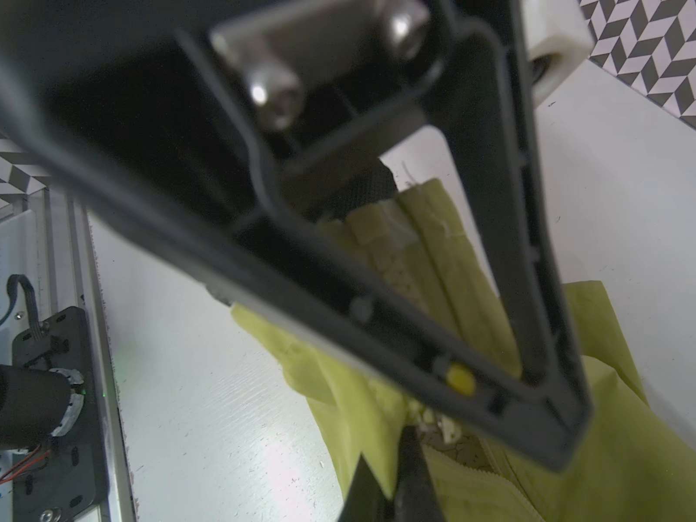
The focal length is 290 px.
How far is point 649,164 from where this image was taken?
0.34m

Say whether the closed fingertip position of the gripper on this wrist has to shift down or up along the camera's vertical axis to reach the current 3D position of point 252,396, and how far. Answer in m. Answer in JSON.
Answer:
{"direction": "down", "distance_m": 0.076}

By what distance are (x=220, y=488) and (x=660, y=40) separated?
2.281 ft

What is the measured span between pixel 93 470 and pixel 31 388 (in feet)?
0.31

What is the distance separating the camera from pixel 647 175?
33.2 cm

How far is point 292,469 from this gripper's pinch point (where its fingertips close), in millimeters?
220

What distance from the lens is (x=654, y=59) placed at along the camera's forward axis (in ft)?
1.18

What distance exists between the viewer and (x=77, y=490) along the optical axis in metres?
0.30

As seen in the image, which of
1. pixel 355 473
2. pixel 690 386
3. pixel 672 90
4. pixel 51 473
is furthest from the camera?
pixel 672 90

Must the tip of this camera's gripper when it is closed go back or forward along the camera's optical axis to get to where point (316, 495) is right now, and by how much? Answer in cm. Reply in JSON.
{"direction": "forward", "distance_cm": 16.0}

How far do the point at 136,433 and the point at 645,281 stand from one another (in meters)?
0.53

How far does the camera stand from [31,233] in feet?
1.63

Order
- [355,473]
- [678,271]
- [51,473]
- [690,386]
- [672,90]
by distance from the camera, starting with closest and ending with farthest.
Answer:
[355,473] < [690,386] < [678,271] < [51,473] < [672,90]

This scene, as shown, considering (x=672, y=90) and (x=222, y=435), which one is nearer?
(x=222, y=435)

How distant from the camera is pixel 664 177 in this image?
0.33 m

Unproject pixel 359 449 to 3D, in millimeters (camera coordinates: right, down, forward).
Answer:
(3, 44, 71)

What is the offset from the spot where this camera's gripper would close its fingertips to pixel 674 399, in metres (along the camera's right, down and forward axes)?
(0.264, 0.055, 0.126)

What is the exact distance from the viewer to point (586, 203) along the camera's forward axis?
0.33 m

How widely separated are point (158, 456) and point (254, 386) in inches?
4.24

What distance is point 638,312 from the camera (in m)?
0.26

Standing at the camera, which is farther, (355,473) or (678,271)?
(678,271)

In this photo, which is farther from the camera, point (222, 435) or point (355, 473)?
point (222, 435)

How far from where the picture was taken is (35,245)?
0.48 meters

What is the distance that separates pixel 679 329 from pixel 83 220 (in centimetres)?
76.7

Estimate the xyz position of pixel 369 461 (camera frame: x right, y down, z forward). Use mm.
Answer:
(5, 44, 68)

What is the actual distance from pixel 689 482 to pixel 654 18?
19.33 inches

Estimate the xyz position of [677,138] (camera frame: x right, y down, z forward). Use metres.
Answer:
(0.425, -0.149, 0.346)
